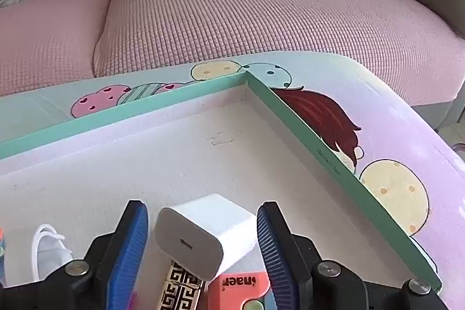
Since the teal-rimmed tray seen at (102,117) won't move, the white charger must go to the left in the image to meet it.
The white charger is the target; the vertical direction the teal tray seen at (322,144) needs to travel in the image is down.
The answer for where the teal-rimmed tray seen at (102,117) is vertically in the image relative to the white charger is up.
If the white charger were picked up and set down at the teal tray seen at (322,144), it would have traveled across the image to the right.
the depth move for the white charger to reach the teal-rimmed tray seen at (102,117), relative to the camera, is farther
